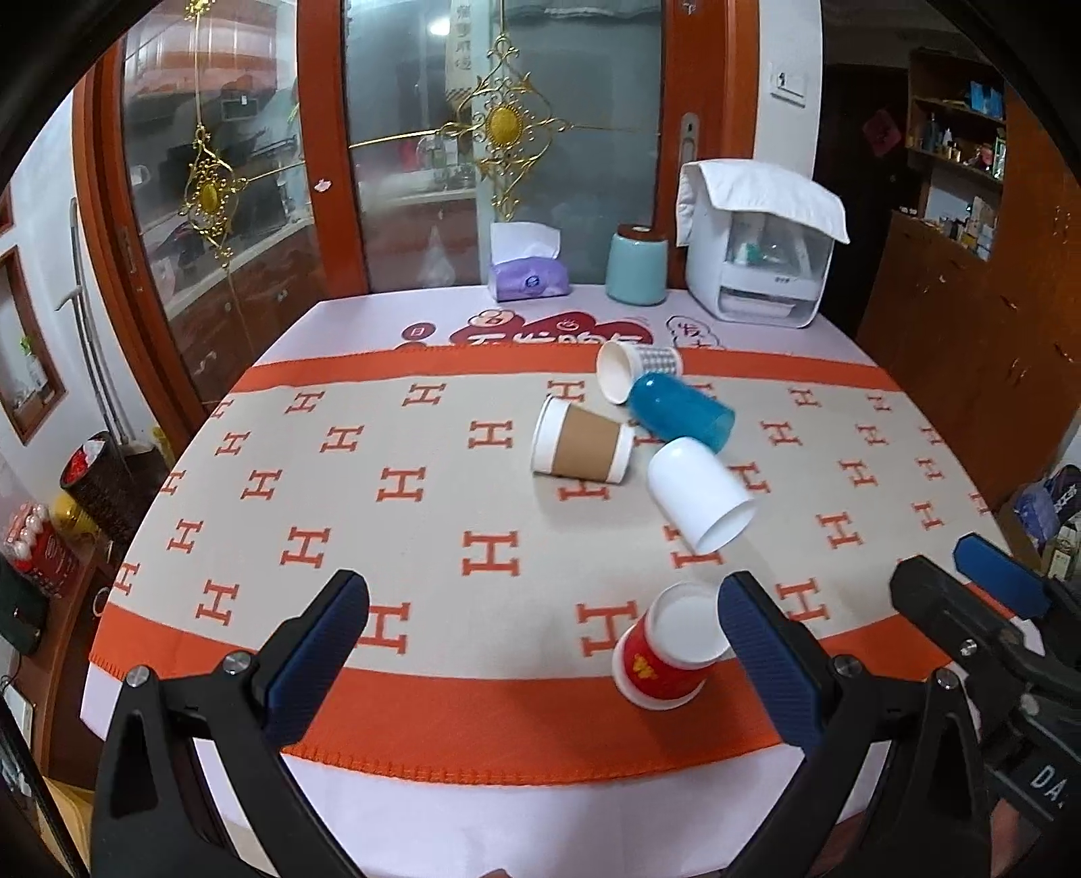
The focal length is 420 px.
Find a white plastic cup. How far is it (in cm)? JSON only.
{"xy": [698, 494], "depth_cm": 31.3}
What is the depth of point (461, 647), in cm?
27.4
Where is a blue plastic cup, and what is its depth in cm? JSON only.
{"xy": [682, 412], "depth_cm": 38.9}
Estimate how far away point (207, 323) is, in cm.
84.8
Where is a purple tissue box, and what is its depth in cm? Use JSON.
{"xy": [526, 272], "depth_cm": 68.1}
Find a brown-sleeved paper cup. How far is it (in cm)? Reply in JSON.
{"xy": [584, 449], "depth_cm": 35.7}
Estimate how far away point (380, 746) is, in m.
0.21
